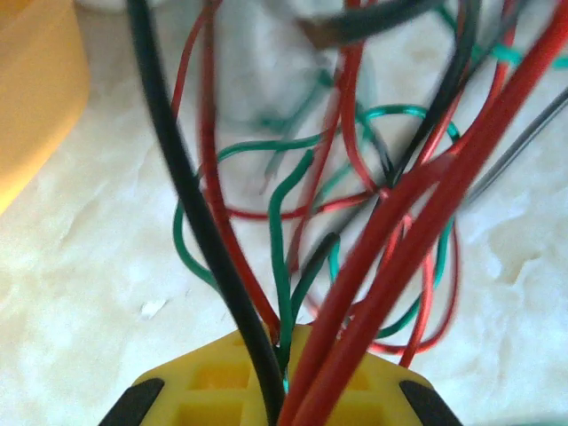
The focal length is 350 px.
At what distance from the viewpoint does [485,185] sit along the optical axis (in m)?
0.193

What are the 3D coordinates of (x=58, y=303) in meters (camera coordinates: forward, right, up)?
(0.129, -0.082, -0.033)

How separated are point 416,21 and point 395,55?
38mm

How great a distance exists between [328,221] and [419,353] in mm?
71

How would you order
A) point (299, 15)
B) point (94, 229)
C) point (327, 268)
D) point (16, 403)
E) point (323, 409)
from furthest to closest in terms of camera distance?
point (299, 15) > point (327, 268) > point (94, 229) > point (16, 403) > point (323, 409)

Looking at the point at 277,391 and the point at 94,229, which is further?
the point at 94,229

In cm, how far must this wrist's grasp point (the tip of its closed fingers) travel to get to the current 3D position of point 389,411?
4.2

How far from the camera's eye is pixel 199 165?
162 mm

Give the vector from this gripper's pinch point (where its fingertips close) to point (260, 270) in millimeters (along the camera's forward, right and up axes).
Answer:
(56, -8, 11)

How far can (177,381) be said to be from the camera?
0.063 m

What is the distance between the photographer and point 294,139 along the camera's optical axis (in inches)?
6.97

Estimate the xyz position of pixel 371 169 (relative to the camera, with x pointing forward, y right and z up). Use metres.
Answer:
(0.181, 0.048, 0.024)

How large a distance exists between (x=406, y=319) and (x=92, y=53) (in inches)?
7.64

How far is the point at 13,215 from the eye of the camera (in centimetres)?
13.6

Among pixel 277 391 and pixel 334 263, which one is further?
pixel 334 263

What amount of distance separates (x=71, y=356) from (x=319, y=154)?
0.440ft

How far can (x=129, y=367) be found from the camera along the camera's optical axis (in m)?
0.127

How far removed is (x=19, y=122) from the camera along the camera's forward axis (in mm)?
109

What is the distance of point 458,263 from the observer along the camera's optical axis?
17.2cm

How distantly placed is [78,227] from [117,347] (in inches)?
1.97

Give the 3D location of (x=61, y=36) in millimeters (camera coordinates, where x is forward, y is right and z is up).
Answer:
(105, -66, 54)

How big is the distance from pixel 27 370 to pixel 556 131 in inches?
12.00

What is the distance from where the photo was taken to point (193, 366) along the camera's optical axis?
6.9cm

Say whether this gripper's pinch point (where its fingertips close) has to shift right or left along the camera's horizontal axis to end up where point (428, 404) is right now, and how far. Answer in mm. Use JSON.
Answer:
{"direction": "right", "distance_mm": 24}

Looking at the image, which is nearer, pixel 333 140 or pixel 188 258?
pixel 188 258

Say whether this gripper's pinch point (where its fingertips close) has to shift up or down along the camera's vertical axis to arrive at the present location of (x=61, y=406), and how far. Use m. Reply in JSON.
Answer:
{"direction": "down", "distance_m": 0.031}

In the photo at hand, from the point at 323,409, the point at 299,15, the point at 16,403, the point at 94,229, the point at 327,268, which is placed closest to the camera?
the point at 323,409
